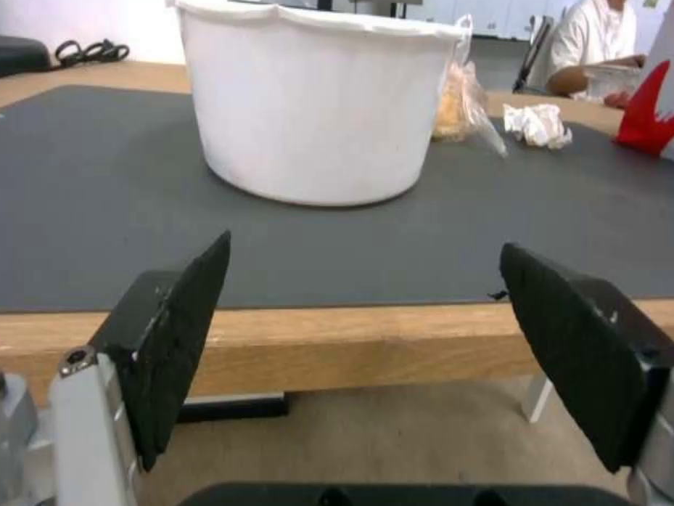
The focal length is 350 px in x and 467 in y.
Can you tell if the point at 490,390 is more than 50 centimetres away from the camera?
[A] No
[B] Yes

[B] Yes

